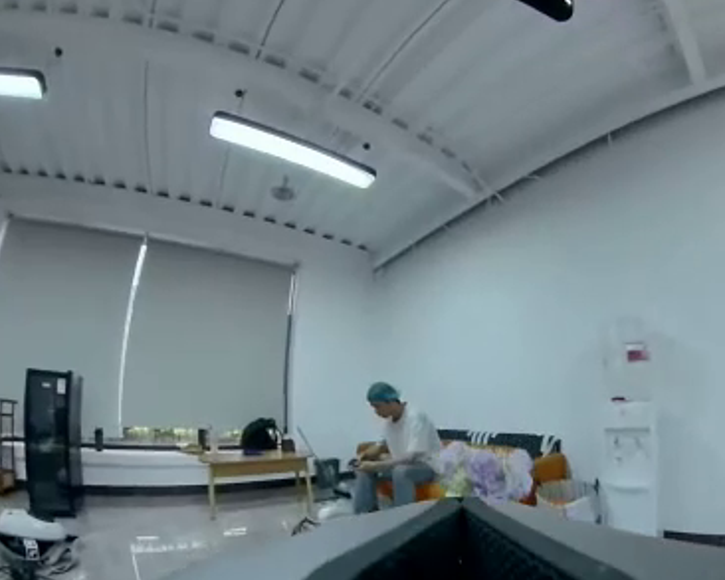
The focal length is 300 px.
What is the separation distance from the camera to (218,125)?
1.810m

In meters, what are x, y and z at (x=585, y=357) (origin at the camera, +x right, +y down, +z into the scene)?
(1.359, 0.380, 1.471)

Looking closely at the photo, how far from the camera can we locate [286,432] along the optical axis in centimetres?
311.1

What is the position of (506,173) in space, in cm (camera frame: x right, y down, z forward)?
(109.6, -99.9, 222.8)

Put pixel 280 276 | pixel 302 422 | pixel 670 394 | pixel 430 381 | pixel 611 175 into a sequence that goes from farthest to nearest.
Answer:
1. pixel 280 276
2. pixel 302 422
3. pixel 430 381
4. pixel 611 175
5. pixel 670 394

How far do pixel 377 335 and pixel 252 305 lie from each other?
1495 millimetres

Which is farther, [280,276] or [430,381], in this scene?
[280,276]

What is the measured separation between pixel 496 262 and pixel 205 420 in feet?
10.347

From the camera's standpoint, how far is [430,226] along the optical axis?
2991 millimetres

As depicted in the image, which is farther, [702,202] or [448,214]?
[448,214]

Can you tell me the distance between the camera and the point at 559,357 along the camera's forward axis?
1630mm

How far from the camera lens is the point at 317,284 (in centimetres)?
366.4

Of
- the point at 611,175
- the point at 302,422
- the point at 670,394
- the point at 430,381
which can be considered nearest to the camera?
the point at 670,394

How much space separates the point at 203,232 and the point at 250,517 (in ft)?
8.907

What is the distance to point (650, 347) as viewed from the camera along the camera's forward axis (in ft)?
3.346

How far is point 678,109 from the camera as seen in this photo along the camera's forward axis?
1.180 m

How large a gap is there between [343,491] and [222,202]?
3155 mm

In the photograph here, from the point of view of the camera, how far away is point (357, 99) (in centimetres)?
199.6

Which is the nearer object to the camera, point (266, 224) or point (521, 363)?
point (521, 363)

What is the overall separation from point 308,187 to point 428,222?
121.6 cm

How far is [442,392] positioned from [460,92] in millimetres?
2412

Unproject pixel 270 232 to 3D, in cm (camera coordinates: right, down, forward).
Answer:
(-104.1, -65.2, 354.4)

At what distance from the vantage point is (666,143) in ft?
4.069
